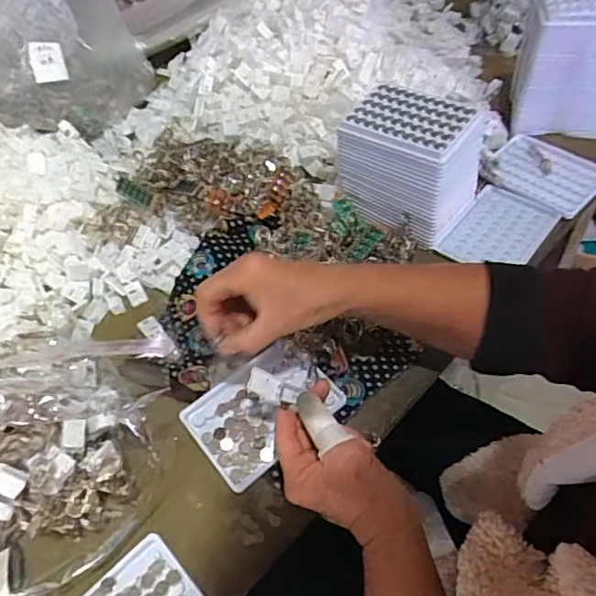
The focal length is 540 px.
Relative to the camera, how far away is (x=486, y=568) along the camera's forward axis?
33.4cm

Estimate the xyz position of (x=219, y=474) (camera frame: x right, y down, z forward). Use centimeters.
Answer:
(-6.9, 15.4, 47.1)

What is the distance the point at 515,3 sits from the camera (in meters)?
0.762

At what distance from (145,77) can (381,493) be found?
73.8 cm

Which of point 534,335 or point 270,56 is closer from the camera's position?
point 534,335

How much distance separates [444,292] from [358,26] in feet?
1.507

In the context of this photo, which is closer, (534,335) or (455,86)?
(534,335)

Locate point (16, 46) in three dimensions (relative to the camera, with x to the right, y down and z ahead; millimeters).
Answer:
(-365, -326, 696)

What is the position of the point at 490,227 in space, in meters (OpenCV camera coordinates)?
(0.220, -0.080, 0.615)

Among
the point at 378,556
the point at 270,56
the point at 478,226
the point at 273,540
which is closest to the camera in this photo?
the point at 378,556

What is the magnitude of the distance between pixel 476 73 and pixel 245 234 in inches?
16.97

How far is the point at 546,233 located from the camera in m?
0.595

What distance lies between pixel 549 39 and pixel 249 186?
14.77 inches

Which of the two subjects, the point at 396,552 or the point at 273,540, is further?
the point at 273,540

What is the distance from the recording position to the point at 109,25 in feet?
2.753

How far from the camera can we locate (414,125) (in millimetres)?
549

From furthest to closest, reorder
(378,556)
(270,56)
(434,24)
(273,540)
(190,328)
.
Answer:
(434,24) → (270,56) → (190,328) → (273,540) → (378,556)

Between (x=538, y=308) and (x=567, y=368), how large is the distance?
0.196ft

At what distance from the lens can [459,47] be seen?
778 millimetres

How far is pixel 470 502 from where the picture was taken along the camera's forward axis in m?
0.562

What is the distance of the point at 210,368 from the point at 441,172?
29.9 cm

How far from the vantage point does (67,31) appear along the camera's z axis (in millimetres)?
740

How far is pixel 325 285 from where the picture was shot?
421 millimetres
